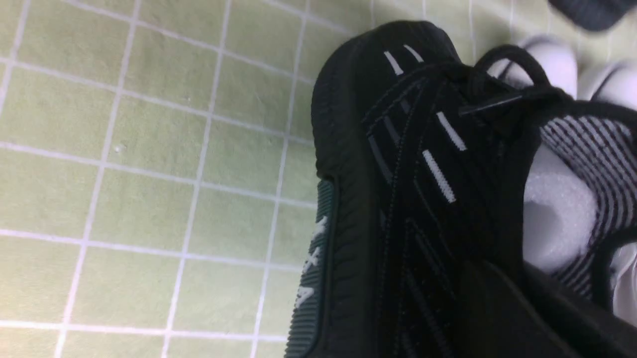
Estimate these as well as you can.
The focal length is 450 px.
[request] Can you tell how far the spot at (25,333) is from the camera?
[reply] 217 mm
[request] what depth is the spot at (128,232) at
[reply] 246 mm
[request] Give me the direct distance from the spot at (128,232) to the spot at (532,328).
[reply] 216 mm
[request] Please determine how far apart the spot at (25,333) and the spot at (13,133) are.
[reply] 100 mm
